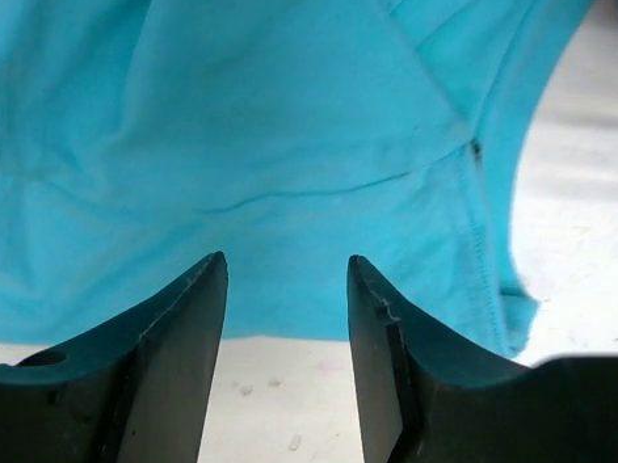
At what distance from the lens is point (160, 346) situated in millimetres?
85

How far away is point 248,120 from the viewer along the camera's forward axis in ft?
0.63

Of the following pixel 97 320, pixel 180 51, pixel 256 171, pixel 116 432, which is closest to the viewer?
pixel 116 432

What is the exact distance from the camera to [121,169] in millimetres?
199

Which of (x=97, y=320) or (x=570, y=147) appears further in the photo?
(x=97, y=320)

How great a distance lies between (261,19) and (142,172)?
0.07 m

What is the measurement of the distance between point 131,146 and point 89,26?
44mm

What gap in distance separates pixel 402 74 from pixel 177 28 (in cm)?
8.2

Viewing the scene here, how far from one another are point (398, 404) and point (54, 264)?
0.19 meters

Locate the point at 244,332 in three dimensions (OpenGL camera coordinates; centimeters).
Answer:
(-3.1, -4.9, -25.2)

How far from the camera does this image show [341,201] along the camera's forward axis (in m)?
0.22

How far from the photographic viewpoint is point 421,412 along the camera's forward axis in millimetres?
63

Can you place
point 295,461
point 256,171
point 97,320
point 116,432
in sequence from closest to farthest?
point 116,432
point 256,171
point 97,320
point 295,461

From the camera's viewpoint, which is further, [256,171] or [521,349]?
[521,349]

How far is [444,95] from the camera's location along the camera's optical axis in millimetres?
195

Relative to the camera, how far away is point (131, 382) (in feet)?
0.23

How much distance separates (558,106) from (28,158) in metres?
0.21

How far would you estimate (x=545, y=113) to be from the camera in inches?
8.10

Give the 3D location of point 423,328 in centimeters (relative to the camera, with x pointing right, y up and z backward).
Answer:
(2.1, -1.8, -9.4)

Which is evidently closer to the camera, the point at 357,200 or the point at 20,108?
the point at 20,108

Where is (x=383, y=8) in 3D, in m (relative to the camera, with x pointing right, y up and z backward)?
(0.026, 0.078, -0.176)

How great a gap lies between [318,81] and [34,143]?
0.357ft

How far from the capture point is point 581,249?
24.4cm
